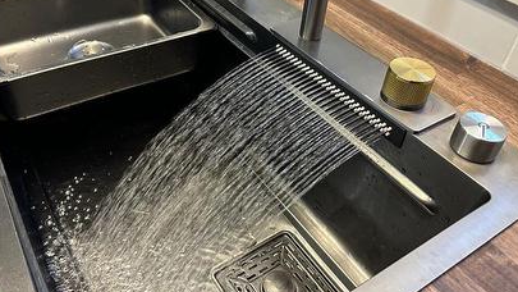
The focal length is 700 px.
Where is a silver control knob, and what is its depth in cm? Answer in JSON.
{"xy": [478, 137], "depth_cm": 60.1}
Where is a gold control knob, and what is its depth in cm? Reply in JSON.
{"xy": [408, 83], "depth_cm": 63.3}
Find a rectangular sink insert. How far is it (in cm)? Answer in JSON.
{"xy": [72, 23], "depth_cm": 92.1}
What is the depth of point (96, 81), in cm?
78.4
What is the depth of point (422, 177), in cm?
63.6
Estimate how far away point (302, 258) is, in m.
0.760
